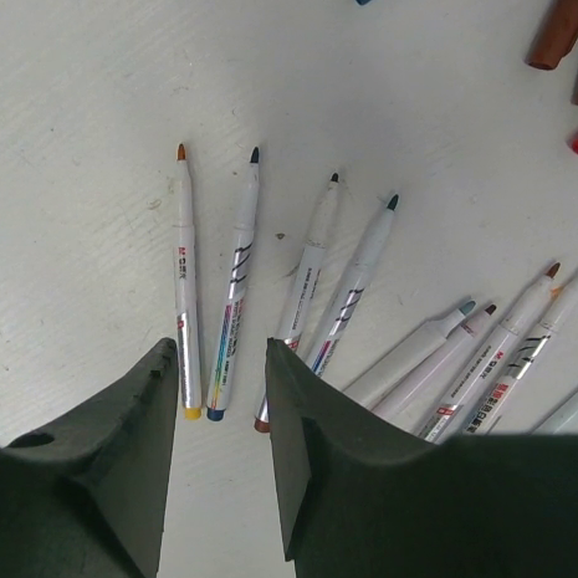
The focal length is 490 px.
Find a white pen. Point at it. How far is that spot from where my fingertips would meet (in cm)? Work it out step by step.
Where the fingertips would meet: pixel (222, 349), depth: about 14.9 cm
White pen: pixel (223, 368), depth: about 24.2 cm
Ahead = object depth - fingertip depth = 24.2 - 14.9 = 9.3 cm
Right of the fingertips: about -0.1 cm
Down from the fingertips: about 2.1 cm
Distance = sqrt(ahead^2 + right^2 + down^2) = sqrt(9.3^2 + (-0.1)^2 + 2.1^2) = 9.5 cm
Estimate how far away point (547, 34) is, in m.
0.19
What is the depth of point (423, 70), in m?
0.20
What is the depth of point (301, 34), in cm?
20.0
